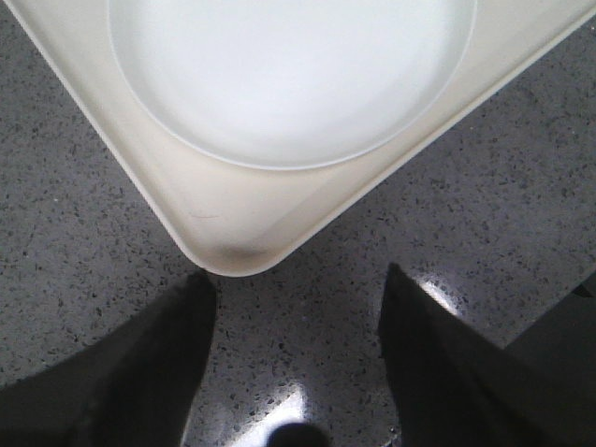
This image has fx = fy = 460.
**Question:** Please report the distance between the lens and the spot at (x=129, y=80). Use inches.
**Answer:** roughly 9.3 inches

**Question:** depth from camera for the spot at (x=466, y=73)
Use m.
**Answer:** roughly 0.234 metres

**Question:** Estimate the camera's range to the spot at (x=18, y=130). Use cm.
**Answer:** roughly 25.2 centimetres

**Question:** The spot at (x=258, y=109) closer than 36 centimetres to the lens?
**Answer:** yes

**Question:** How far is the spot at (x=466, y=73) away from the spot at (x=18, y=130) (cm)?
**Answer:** roughly 24.2 centimetres

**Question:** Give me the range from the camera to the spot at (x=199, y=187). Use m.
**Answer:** roughly 0.236 metres

